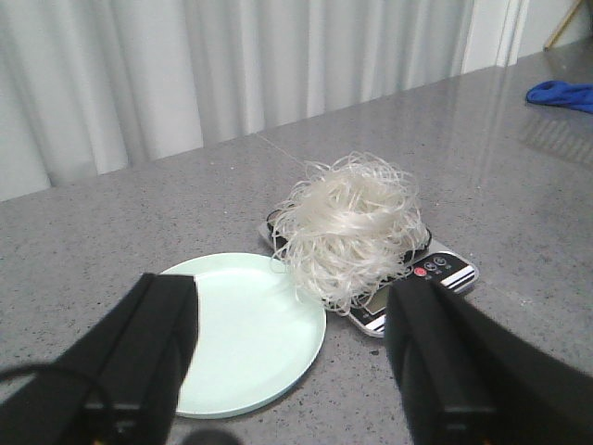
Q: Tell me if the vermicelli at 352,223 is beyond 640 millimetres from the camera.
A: No.
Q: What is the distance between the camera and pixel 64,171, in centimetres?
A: 67.0 centimetres.
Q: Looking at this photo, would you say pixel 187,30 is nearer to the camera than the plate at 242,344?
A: No.
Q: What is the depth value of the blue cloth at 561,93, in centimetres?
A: 88.0 centimetres.
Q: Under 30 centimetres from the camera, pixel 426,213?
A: No.
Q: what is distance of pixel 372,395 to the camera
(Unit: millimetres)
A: 356 millimetres.
